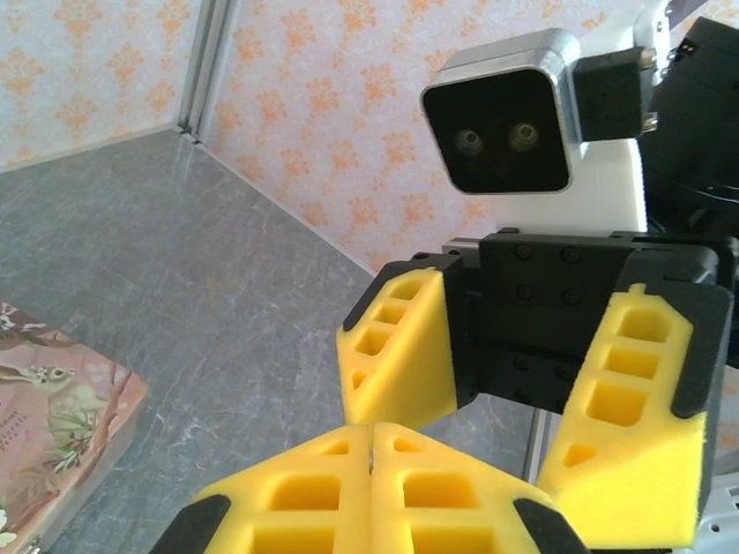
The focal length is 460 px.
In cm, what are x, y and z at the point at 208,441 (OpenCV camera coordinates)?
(-14.3, 15.1, 41.6)

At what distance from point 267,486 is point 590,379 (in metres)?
0.075

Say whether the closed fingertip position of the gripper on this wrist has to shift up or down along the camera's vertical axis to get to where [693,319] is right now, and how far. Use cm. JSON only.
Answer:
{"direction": "up", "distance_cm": 2.5}

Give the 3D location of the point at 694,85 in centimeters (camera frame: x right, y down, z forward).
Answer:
(12.5, -7.2, 17.0)

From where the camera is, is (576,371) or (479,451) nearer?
(576,371)

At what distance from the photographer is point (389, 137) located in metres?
0.666

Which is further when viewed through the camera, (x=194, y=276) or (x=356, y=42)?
(x=356, y=42)

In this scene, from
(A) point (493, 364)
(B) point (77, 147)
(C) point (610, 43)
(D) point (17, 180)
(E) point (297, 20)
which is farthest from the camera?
(E) point (297, 20)

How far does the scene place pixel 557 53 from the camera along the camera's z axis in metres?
0.118

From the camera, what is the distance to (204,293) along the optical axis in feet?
1.738

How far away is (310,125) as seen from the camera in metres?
0.712

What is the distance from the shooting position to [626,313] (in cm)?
11.3

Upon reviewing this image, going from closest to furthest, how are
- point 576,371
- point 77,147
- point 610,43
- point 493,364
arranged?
point 610,43 → point 576,371 → point 493,364 → point 77,147

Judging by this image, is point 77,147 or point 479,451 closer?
point 479,451

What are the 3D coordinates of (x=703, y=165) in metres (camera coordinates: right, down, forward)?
(0.131, -0.043, 0.173)

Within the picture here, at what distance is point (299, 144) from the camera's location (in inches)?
29.01

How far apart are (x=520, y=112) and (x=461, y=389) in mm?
104

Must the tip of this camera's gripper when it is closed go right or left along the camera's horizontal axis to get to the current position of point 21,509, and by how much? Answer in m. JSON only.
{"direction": "left", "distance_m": 0.198}

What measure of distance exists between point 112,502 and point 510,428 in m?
0.464

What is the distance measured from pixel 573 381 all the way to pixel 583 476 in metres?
0.077

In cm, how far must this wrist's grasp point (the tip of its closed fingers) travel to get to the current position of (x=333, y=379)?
44.4

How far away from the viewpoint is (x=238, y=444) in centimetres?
42.5

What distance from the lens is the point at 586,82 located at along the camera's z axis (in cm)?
12.0

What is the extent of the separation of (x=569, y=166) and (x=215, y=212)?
0.570 meters

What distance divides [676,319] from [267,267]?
539 millimetres

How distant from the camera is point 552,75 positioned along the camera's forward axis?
117 millimetres

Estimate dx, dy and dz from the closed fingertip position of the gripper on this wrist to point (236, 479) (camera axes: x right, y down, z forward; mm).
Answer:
(-21, -4, -25)
